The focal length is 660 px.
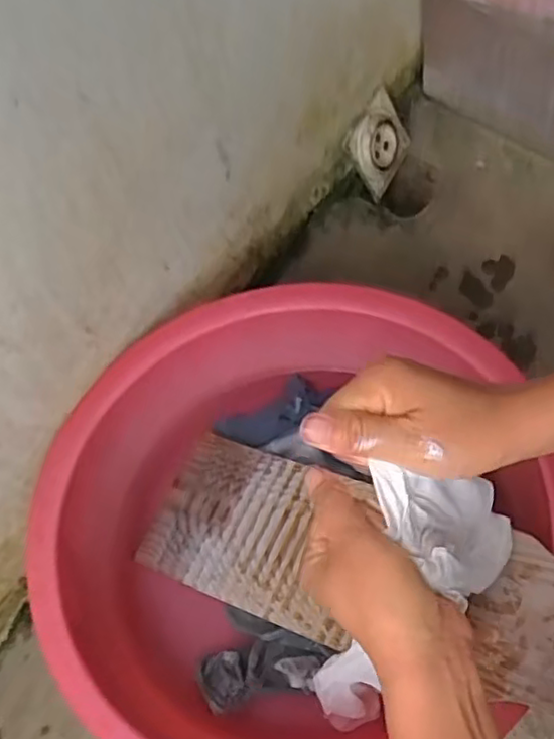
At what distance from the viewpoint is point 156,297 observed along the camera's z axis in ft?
2.708

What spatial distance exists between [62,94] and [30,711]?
0.619 meters

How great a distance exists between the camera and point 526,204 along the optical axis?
986 mm

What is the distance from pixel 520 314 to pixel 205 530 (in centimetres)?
51.7

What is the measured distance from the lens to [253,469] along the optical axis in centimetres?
79.8

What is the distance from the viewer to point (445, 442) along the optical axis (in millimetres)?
328

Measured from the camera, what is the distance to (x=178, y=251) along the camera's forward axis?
2.707 feet

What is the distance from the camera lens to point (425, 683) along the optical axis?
0.271 m

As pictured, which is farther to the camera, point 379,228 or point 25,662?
point 379,228

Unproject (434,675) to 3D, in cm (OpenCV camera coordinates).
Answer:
(7.1, 14.0, 27.2)

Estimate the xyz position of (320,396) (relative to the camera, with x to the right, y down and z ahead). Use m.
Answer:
(0.060, 0.045, 0.850)

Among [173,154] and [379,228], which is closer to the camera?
[173,154]

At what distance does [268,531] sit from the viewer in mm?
734

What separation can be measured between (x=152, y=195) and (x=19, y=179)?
0.537ft

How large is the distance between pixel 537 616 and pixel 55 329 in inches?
20.88

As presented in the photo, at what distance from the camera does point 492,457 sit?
0.329 m

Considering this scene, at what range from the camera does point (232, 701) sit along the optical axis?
26.15 inches

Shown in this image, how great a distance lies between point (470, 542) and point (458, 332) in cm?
23.7

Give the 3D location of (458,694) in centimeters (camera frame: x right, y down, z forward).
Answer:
(8.3, 14.9, 26.9)

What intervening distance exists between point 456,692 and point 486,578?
0.337 meters
